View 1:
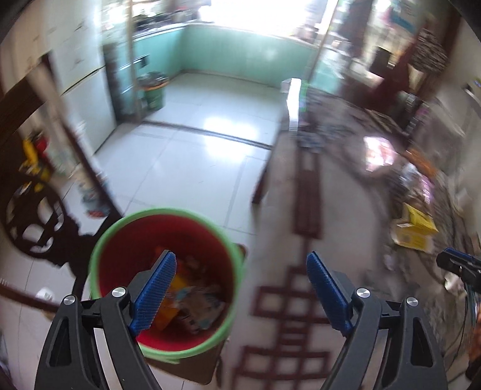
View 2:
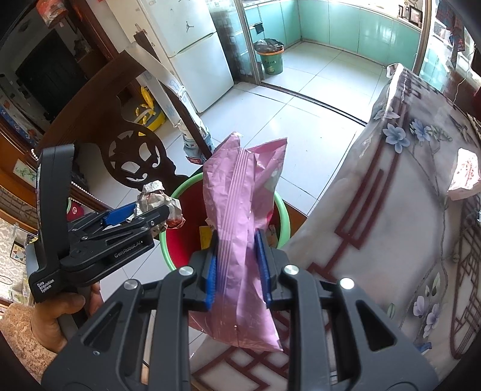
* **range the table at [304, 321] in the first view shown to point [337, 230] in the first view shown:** 133 millimetres
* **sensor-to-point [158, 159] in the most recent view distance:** 484 millimetres
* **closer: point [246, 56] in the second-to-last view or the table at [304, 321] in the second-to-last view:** the table at [304, 321] in the second-to-last view
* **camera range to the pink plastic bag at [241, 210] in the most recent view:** 110 millimetres
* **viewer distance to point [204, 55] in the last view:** 1159 millimetres
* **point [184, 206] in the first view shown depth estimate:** 1064 millimetres
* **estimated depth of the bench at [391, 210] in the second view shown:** 183 millimetres
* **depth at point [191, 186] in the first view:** 1147 millimetres
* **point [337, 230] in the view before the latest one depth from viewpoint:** 244 millimetres
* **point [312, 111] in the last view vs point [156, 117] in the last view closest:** point [312, 111] in the last view
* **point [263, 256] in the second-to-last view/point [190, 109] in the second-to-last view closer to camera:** point [263, 256] in the second-to-last view
